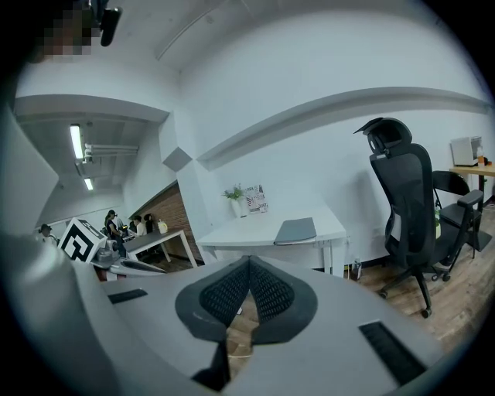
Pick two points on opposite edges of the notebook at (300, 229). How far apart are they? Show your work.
Real size ≈ 15.5 cm
Opposite edges: (278, 233), (314, 227)
Size in the image = √((314 - 278)² + (233 - 227)²) = 36 px
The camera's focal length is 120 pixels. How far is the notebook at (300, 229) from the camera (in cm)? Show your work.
Distance from the camera = focal length · real size / size in the image = 120 · 15.5 / 36 = 51.7 cm
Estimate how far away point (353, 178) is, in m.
0.719
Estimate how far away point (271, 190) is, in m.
1.031
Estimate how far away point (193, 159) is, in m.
1.163
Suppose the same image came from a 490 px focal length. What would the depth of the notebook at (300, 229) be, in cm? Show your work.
Distance from the camera = focal length · real size / size in the image = 490 · 15.5 / 36 = 211.0 cm
